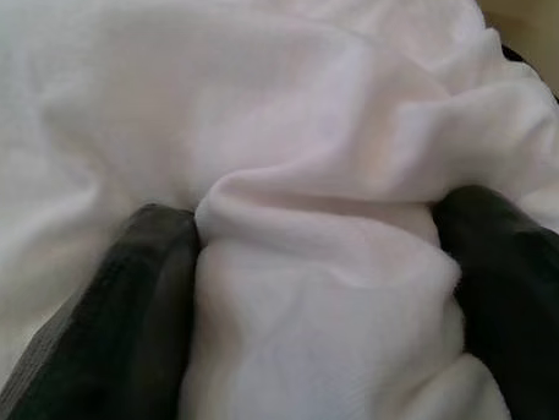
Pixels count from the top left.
depth reading for the cloth at (311, 225) - 0.08 m.
farther from viewpoint the spot at (467, 11) vs the spot at (540, 295) - The spot at (467, 11).
the spot at (491, 146) depth from viewpoint - 0.09 m.
camera depth of the spot at (166, 278) - 0.07 m.
foreground pick, the spot at (497, 48) vs the spot at (294, 70) - The spot at (294, 70).
line length the cloth at (311, 225) to the spot at (421, 376) - 0.03 m.
range the spot at (540, 295) to the spot at (294, 70) - 0.06 m.
the spot at (421, 376) distance from lens - 0.07 m.
